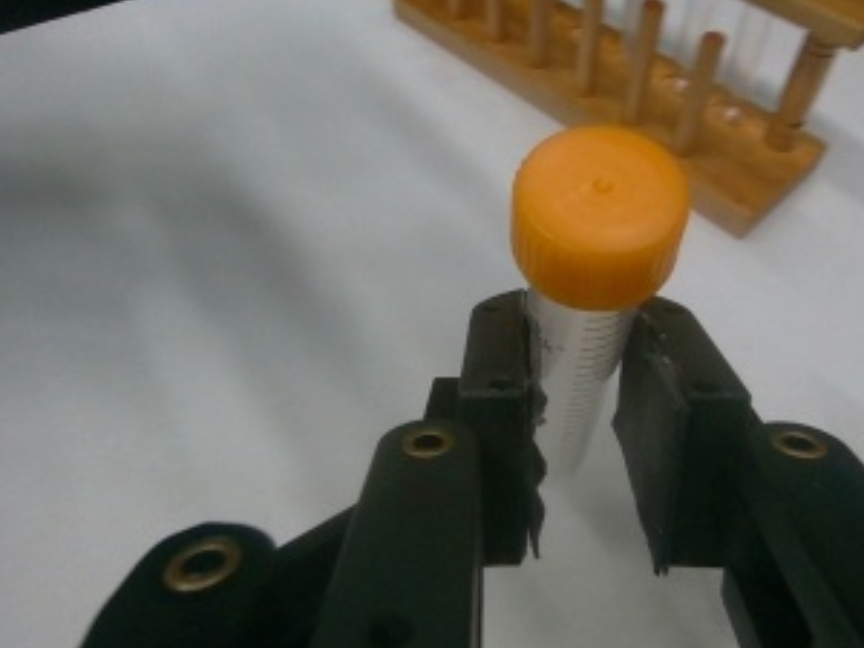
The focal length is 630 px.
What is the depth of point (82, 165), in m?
0.292
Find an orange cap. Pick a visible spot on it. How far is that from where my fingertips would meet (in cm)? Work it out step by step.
Where the fingertips would meet: pixel (564, 349), depth: about 11.2 cm
Orange cap: pixel (603, 188), depth: about 5.8 cm
Ahead = object depth - fingertip depth = 5.8 - 11.2 = -5.4 cm
Right of the fingertips: about -0.1 cm
Down from the fingertips: about -1.8 cm
Straight-line distance = sqrt(ahead^2 + right^2 + down^2) = sqrt((-5.4)^2 + (-0.1)^2 + (-1.8)^2) = 5.7 cm
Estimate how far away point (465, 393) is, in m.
0.075
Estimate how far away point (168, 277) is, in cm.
25.6
